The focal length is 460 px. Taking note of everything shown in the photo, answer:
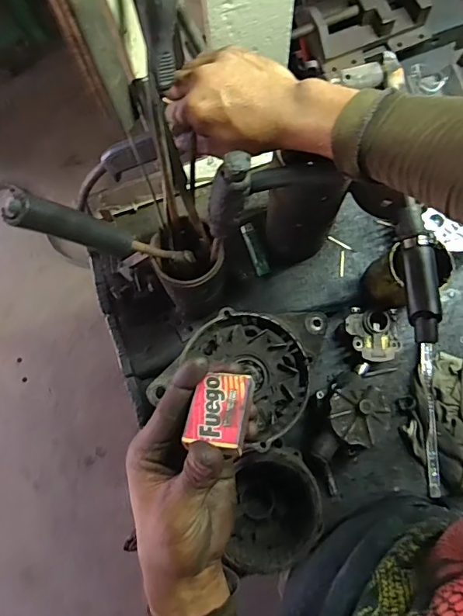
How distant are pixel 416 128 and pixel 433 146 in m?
0.018

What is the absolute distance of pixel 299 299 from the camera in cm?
66.0

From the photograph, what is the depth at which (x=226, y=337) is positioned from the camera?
450 mm

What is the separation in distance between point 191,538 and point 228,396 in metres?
0.092

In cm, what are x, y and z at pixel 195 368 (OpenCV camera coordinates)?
(-2.4, 4.0, 30.9)

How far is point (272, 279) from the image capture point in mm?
669

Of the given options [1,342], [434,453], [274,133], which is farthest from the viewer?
[1,342]

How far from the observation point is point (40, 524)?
142.7 cm

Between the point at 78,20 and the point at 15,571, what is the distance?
158.1cm

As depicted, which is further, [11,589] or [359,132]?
[11,589]

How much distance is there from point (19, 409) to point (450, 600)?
1.474m

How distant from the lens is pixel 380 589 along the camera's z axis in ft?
1.096

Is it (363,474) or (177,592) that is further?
(363,474)

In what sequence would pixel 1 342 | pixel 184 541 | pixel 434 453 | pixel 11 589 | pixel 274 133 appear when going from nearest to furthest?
pixel 184 541, pixel 274 133, pixel 434 453, pixel 11 589, pixel 1 342

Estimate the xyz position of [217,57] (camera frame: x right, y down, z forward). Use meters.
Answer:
(-0.011, -0.203, 0.374)

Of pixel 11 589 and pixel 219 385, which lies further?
pixel 11 589

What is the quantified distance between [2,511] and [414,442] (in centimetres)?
132.2

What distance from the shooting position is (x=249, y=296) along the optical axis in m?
0.665

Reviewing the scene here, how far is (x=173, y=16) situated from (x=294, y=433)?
1.641 feet

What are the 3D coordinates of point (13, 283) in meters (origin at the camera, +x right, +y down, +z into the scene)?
(-0.783, -0.088, 1.659)

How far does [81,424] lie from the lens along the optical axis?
5.099 ft

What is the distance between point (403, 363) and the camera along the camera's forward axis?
25.45 inches

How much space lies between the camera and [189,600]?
1.071 feet
